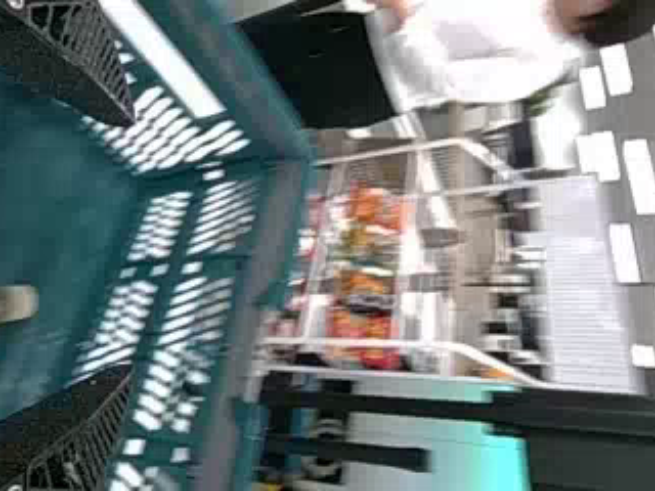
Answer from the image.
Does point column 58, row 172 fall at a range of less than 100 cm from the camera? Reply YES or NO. YES.
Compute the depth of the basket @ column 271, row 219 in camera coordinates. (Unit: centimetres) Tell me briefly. It's roughly 43.4 cm from the lens.
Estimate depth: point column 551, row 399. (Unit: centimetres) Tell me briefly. Somewhere near 113.5 cm.
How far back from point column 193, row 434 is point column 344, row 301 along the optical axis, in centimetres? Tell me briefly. Roughly 111.1 cm farther from the camera.
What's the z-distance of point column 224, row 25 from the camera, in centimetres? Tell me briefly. Roughly 34.7 cm from the viewpoint.
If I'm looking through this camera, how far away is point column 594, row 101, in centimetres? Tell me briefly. The depth is 596.1 cm.
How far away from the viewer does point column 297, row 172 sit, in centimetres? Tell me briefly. It's 45.5 cm away.
